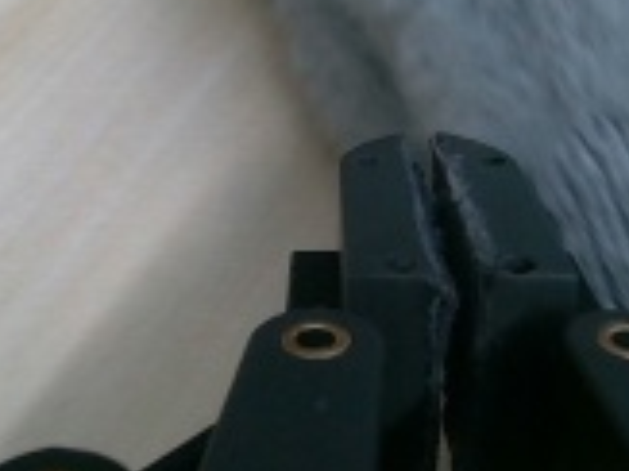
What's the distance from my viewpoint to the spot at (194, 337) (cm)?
14.6 cm

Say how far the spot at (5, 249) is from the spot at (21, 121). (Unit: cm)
2.5 cm

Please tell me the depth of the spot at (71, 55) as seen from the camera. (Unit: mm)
161 mm

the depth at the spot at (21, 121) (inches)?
6.1 in

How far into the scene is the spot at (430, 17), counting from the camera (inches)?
5.0 in

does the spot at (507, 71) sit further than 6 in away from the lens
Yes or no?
No

